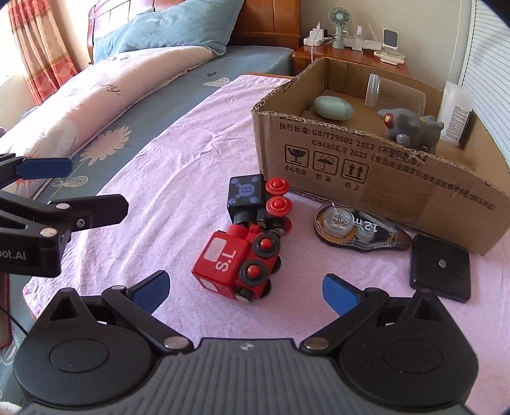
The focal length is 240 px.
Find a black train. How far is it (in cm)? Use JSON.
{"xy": [257, 200], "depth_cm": 18.1}
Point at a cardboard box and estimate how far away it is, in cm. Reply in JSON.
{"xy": [392, 186], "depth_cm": 15.8}
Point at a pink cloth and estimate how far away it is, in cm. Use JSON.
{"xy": [174, 186], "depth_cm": 24.3}
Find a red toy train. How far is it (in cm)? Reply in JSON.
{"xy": [238, 260], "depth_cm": 15.3}
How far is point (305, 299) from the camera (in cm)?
15.9
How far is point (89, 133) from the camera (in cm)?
47.9
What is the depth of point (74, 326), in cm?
5.0
